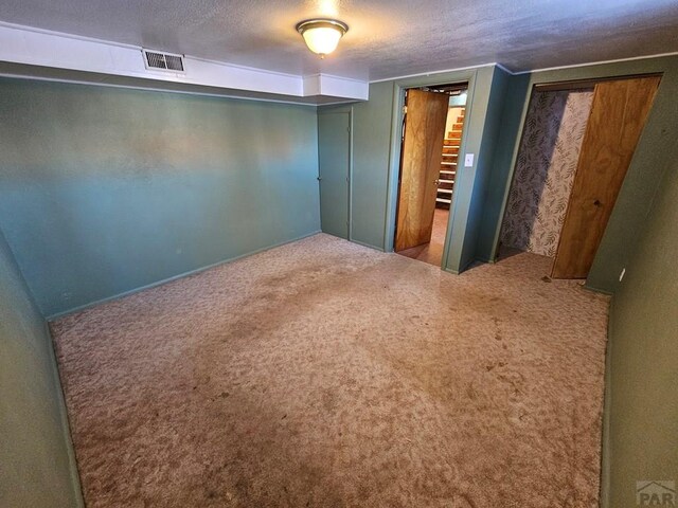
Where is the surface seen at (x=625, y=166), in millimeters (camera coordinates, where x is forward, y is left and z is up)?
(2648, -2649, 808)

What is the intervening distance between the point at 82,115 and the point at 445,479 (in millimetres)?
3597

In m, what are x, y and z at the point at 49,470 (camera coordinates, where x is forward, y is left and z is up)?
(1.07, 1.09, -0.81)

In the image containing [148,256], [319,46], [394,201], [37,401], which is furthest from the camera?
[394,201]

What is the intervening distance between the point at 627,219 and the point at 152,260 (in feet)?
15.3

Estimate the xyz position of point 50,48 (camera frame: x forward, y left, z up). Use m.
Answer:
(1.79, 1.80, 1.28)

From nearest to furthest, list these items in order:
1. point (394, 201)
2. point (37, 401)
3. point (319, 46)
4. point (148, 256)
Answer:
point (37, 401) → point (319, 46) → point (148, 256) → point (394, 201)

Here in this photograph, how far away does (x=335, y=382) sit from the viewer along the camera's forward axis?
6.23ft

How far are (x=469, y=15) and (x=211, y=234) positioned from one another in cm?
314

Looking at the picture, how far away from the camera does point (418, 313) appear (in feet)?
8.55

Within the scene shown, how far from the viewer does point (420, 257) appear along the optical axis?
3.84m

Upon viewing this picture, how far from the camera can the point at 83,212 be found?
254 centimetres

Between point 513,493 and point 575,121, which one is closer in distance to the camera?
point 513,493

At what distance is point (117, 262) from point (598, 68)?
475 cm

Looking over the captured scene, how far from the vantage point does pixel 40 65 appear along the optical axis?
5.85 ft

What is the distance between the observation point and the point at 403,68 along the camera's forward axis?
107 inches

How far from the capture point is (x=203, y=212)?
3344 mm

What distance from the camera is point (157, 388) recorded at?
1854 mm

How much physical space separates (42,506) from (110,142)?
2.68m

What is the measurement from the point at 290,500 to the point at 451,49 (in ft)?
9.59

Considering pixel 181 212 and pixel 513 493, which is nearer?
pixel 513 493

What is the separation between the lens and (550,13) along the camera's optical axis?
1425mm
